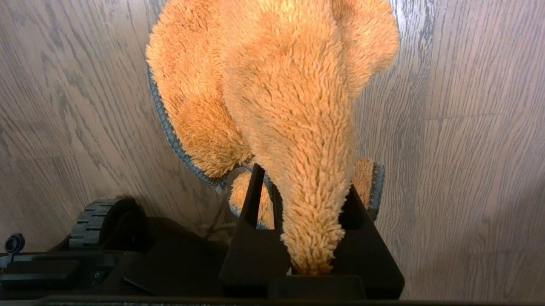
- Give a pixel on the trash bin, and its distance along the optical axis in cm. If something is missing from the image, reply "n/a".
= n/a
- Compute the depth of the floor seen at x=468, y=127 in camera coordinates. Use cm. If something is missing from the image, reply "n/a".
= 44.2
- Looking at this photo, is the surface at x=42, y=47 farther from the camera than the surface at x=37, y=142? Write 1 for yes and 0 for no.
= 0
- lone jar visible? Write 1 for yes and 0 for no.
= 0
